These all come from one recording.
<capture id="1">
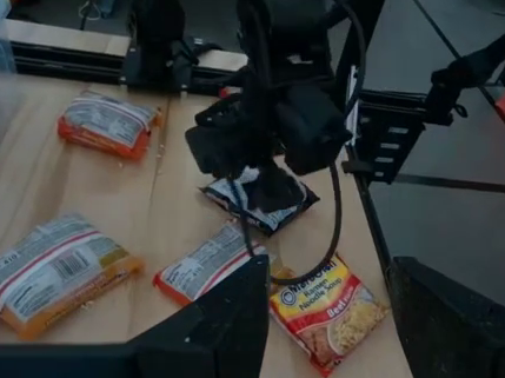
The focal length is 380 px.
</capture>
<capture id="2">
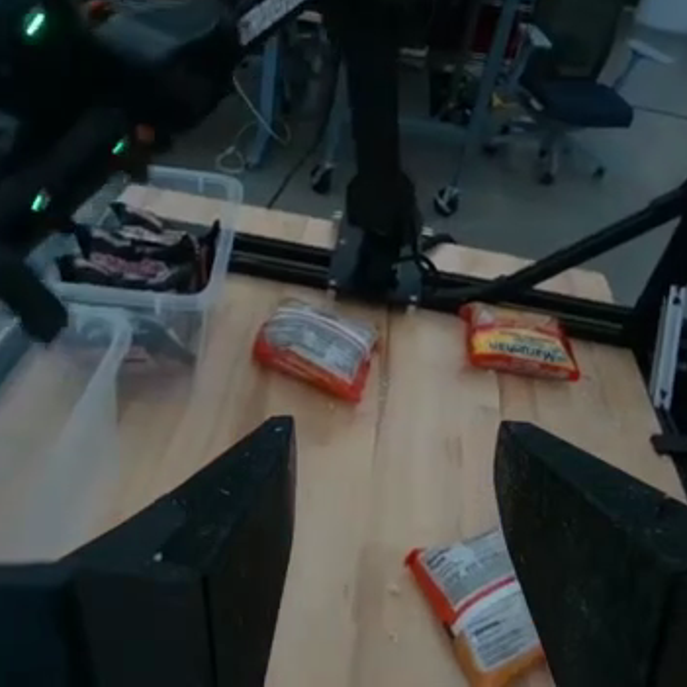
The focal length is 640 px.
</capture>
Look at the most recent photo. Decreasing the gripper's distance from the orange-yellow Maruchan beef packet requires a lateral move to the right.
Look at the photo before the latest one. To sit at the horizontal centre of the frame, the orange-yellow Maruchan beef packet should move right.
